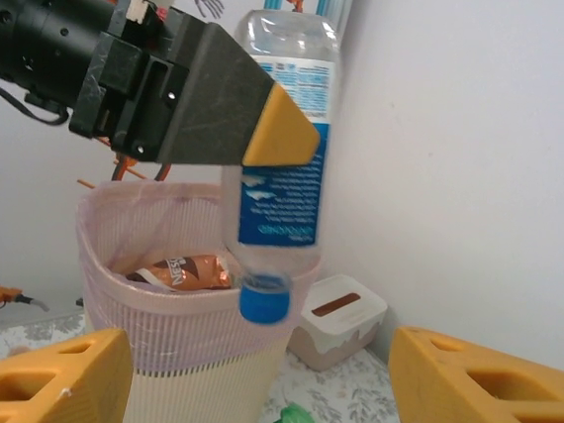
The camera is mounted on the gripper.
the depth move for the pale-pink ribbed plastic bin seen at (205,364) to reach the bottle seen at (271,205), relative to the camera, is closer
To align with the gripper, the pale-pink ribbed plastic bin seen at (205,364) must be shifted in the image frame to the right.
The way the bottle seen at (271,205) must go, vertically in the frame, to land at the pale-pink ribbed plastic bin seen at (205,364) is down.
